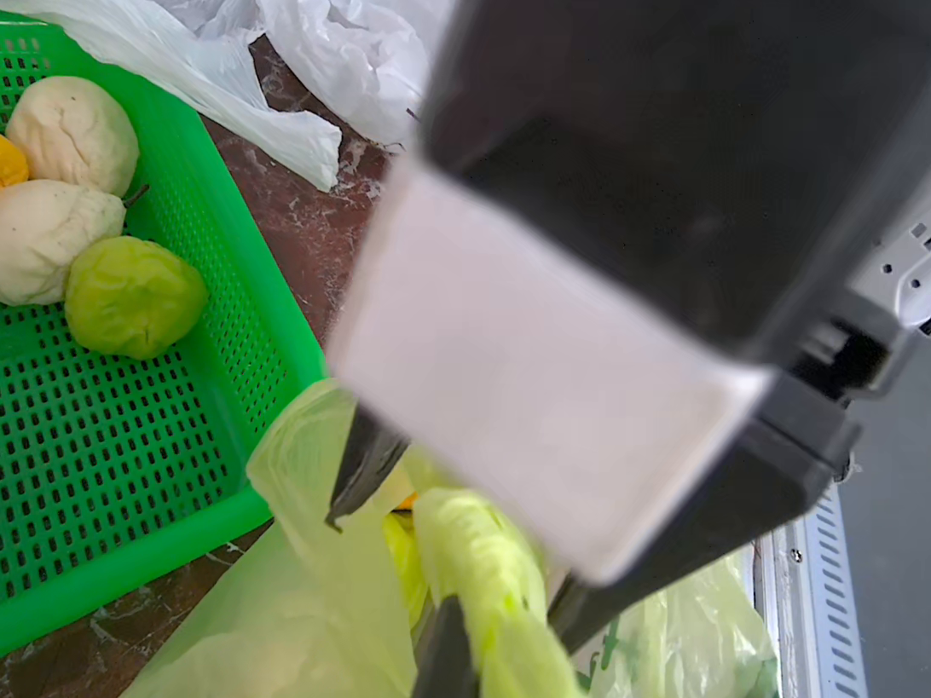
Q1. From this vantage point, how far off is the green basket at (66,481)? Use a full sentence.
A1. The camera's distance to the green basket at (66,481) comes out to 0.315 m.

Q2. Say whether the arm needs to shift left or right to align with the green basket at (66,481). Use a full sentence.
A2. The green basket at (66,481) is positioned to the gripper's left.

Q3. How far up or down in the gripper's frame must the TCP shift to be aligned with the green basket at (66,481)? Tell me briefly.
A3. Move 0.138 m down.

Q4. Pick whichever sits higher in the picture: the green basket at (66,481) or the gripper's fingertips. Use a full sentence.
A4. The green basket at (66,481) is higher in the picture.

